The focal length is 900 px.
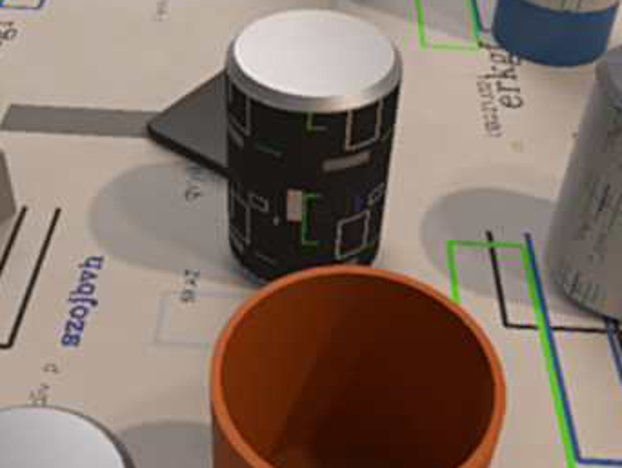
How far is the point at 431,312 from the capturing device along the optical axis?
0.954ft

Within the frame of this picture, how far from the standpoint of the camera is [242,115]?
36.1 cm

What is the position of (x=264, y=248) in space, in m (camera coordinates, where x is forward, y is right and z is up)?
(0.401, -0.021, -0.006)

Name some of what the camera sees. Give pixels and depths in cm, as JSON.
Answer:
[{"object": "can", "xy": [308, 141], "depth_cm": 35.3}, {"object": "mug", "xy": [348, 427], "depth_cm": 35.0}]

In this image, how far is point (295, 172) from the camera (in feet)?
1.197

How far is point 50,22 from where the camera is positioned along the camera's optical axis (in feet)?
1.905

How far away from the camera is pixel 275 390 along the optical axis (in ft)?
1.058

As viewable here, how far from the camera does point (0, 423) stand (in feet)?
1.049

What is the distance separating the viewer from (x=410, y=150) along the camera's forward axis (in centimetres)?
50.0

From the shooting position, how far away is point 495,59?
0.572 meters
